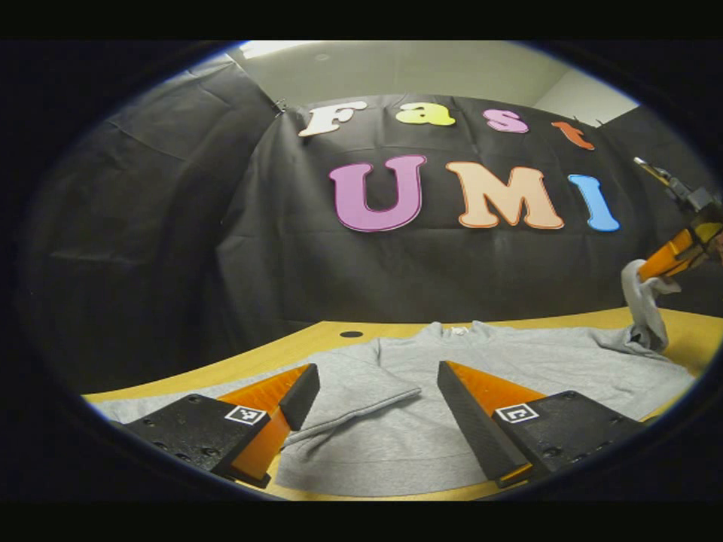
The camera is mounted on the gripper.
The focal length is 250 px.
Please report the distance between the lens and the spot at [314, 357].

It's 33.0 cm away.

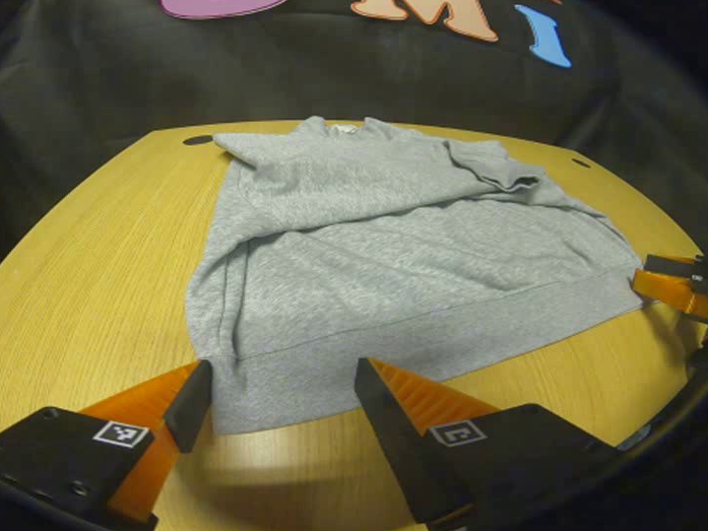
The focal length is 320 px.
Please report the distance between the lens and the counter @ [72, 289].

It's 17.5 cm away.

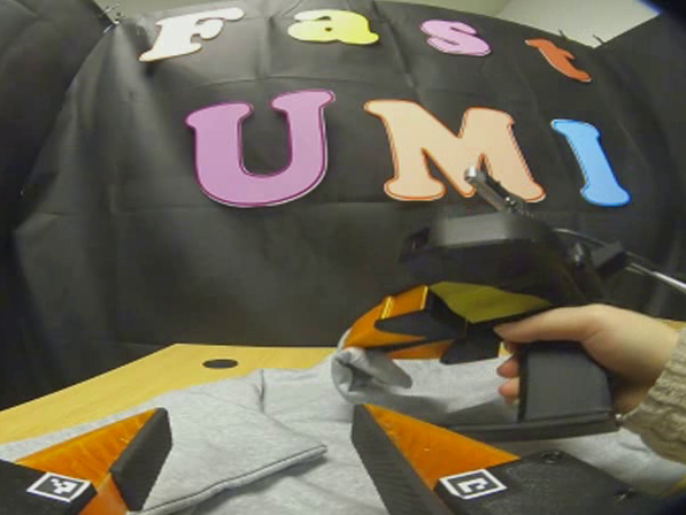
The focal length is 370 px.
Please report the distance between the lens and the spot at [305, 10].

It's 78.3 cm away.

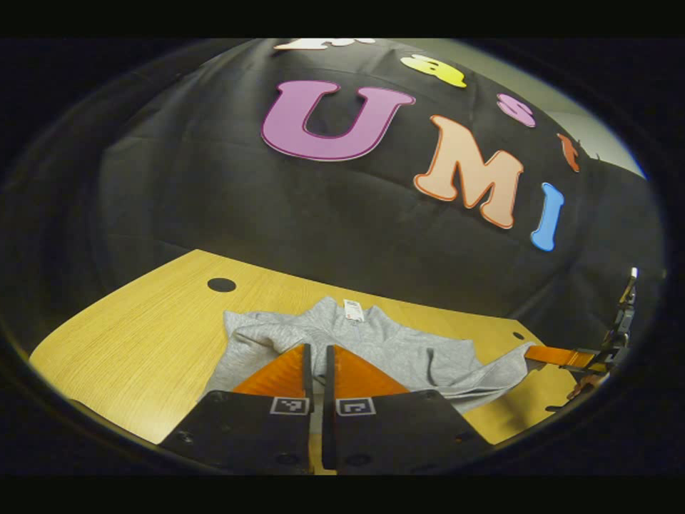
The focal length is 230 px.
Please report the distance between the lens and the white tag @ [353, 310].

It's 47.5 cm away.

